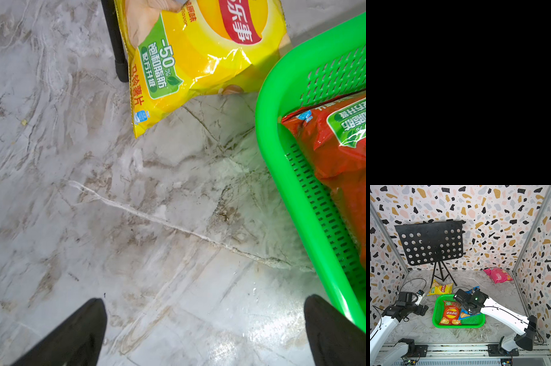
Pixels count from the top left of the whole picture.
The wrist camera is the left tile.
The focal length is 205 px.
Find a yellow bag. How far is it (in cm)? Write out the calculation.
Pixel: (200, 57)
Edge pixels: (128, 68), (291, 44)
Apparent span = √((291 - 128)² + (68 - 44)²) = 165 px
Real span ≈ 17.1 cm
Depth = focal length · real span / apparent span = 205 · 17.1 / 165 = 21.2 cm
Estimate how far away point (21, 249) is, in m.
0.26
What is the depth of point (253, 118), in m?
0.26
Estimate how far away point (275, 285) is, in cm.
23.0
